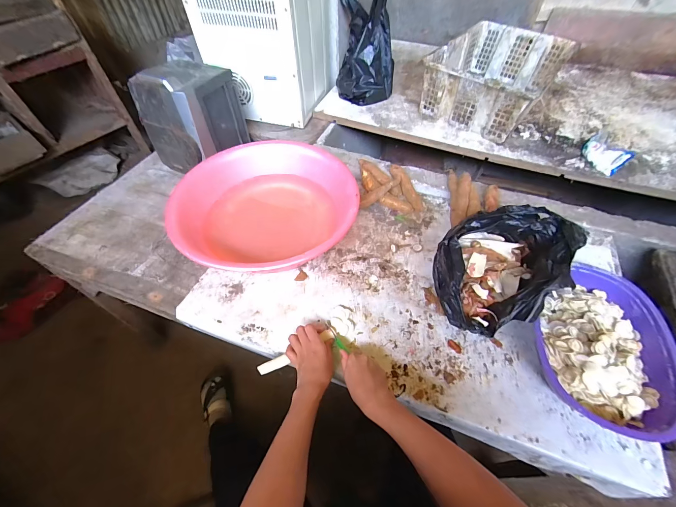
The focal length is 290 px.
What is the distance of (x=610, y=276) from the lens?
0.56 m

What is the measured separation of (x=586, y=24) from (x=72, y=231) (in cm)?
190.5

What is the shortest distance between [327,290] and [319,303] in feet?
0.11

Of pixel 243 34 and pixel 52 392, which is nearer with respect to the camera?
pixel 243 34

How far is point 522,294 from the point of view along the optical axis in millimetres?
522

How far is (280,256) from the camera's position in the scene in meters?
0.69

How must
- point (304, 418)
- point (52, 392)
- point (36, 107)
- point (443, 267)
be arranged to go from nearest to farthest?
point (304, 418) → point (443, 267) → point (52, 392) → point (36, 107)

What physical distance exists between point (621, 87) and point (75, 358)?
2282 mm

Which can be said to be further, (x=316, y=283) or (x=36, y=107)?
(x=36, y=107)

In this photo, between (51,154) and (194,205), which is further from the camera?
(51,154)

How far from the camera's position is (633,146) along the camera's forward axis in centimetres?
87.8

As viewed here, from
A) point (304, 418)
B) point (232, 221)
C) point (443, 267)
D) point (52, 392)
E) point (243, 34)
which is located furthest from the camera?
point (52, 392)

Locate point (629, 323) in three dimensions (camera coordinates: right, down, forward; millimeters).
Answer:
(538, 129, 529)

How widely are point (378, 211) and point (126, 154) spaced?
6.532ft

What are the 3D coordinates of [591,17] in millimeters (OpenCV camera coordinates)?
(985, -920, 1113)

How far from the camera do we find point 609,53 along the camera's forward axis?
3.767 feet

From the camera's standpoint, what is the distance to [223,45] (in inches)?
32.43

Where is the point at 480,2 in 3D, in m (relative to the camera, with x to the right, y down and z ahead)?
(0.596, -1.053, 1.201)

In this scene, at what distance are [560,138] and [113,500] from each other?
71.32 inches

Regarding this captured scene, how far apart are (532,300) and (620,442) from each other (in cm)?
24.8

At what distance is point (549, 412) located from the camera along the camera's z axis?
48.2 cm

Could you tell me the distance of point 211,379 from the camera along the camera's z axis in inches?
39.51

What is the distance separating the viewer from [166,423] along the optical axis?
1039 millimetres
